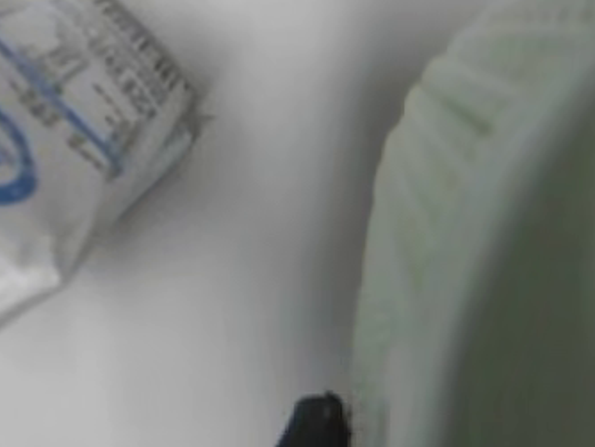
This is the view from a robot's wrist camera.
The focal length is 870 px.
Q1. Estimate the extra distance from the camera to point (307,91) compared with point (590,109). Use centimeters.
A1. The offset in depth of point (307,91) relative to point (590,109) is 2.7 cm.

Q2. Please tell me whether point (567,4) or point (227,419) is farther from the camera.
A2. Of point (567,4) and point (227,419), the camera is farther from point (227,419).

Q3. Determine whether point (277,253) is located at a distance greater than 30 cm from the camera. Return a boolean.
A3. False

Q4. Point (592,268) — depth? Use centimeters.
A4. Point (592,268) appears at a camera distance of 17.2 cm.

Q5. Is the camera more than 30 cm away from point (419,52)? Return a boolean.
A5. False

